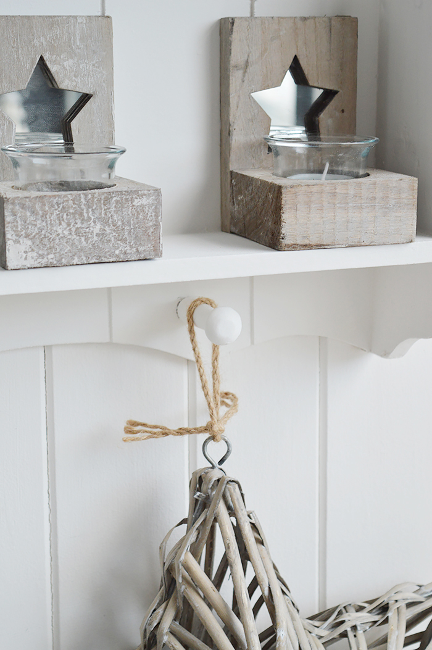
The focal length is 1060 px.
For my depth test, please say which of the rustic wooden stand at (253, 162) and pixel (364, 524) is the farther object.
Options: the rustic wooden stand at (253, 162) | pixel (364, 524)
pixel (364, 524)
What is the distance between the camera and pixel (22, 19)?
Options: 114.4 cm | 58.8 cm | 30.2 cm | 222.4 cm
58.8 cm
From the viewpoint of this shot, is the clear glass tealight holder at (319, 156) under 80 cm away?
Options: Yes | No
Yes
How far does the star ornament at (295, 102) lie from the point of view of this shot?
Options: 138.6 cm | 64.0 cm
64.0 cm
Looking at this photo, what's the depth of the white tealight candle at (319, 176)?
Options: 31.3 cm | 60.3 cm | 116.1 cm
60.3 cm
